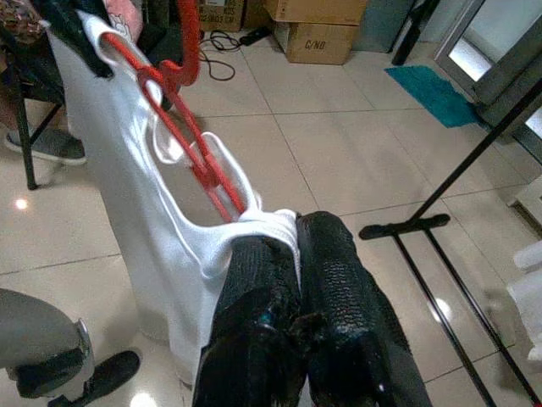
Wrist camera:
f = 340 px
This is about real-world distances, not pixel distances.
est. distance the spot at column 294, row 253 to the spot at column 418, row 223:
119.0 cm
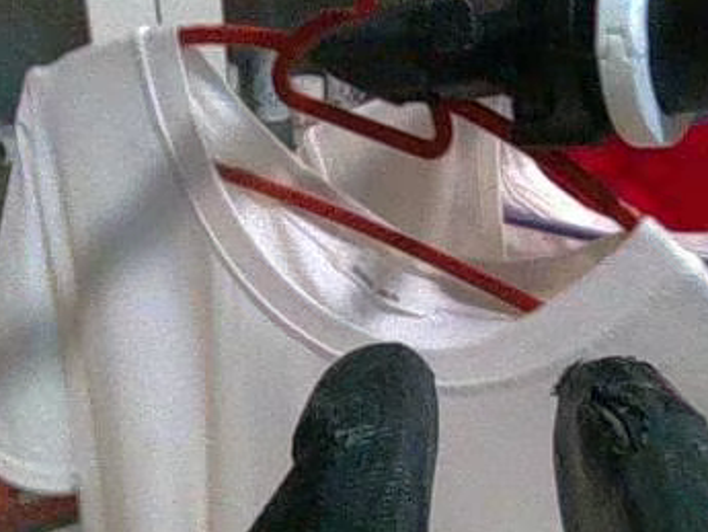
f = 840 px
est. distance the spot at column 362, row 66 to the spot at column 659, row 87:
9.4 cm
